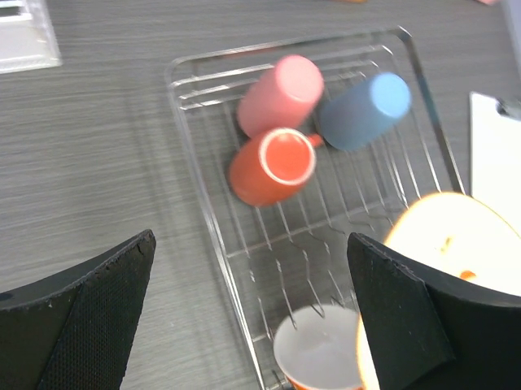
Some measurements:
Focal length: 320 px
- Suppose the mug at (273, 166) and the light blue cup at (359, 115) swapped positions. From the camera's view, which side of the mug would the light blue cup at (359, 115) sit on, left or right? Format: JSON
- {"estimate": "left"}
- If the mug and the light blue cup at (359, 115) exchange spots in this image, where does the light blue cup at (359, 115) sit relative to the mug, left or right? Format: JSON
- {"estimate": "left"}
